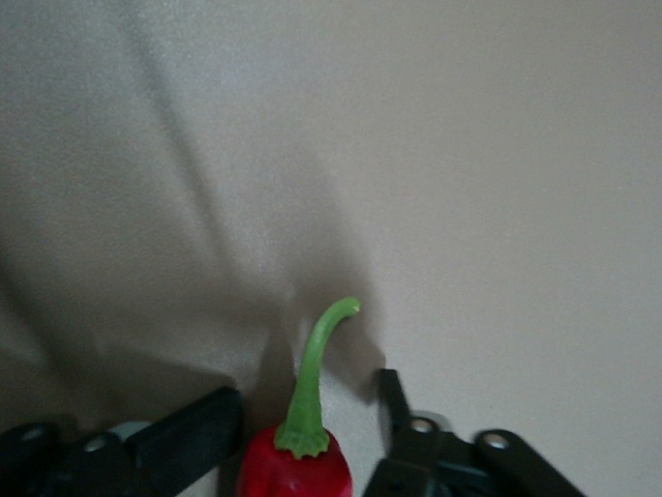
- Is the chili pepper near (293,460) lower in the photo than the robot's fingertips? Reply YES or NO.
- YES
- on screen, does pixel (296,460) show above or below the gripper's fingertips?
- below
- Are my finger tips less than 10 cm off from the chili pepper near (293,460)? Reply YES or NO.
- YES
